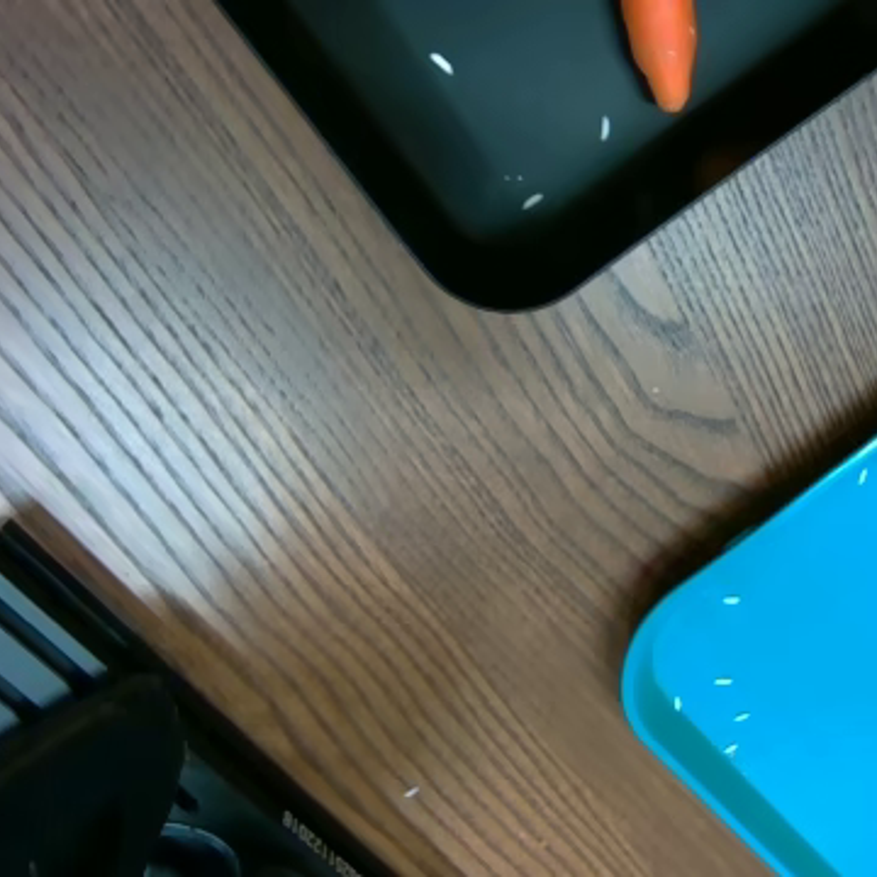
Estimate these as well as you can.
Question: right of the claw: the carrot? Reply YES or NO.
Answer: YES

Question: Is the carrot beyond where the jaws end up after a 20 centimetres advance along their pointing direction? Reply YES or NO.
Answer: NO

